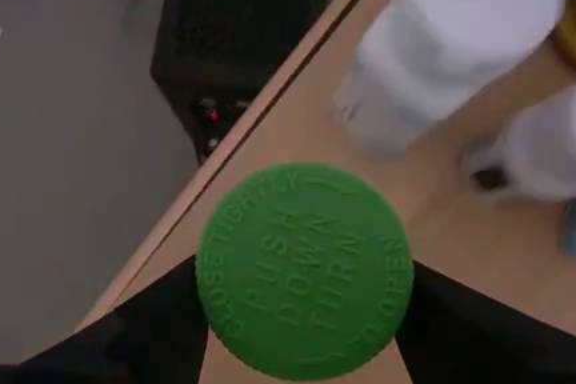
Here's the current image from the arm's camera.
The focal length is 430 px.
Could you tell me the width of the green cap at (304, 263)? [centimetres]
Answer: 4.2 centimetres.
